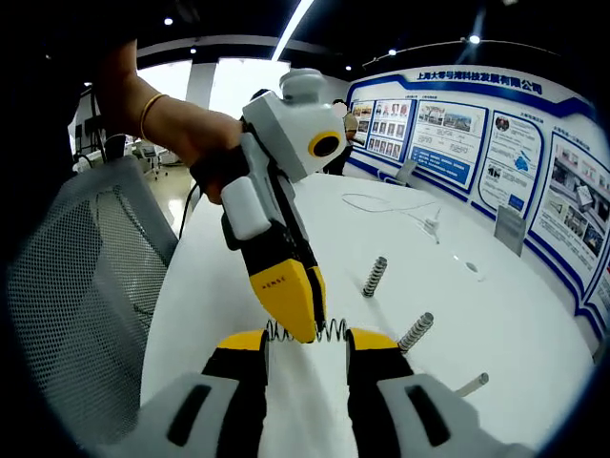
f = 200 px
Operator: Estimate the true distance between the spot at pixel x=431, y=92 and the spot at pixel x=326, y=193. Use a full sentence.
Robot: Measured in 3D, the distance from the spot at pixel x=431, y=92 to the spot at pixel x=326, y=193 is 279.3 cm.
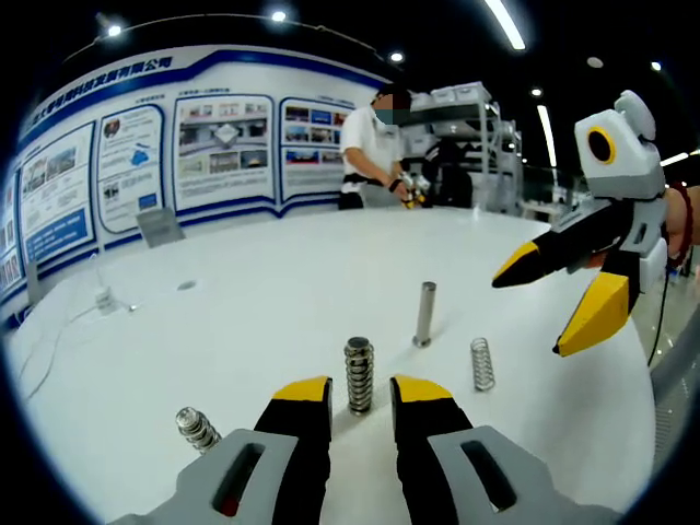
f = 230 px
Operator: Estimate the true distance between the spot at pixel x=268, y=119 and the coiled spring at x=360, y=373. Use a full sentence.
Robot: Measured in 3D, the distance from the spot at pixel x=268, y=119 to the coiled spring at x=360, y=373 is 234.7 cm.
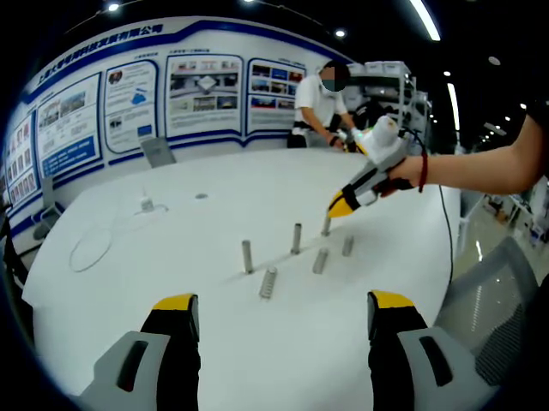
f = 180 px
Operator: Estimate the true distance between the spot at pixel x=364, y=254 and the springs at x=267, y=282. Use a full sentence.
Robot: Measured in 3D, the distance from the spot at pixel x=364, y=254 to the springs at x=267, y=282 is 18.8 cm.
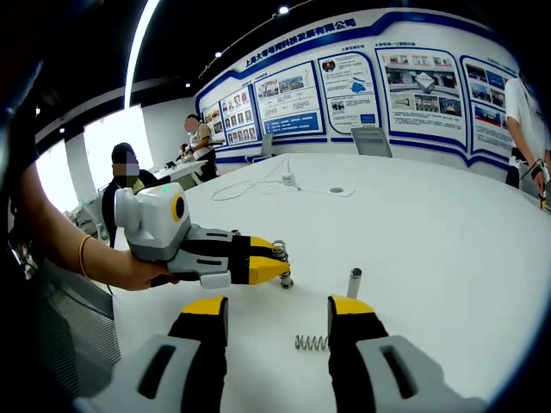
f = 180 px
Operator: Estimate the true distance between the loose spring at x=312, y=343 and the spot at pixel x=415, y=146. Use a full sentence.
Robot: Measured in 3D, the distance from the loose spring at x=312, y=343 to the spot at pixel x=415, y=146 is 213.2 cm.
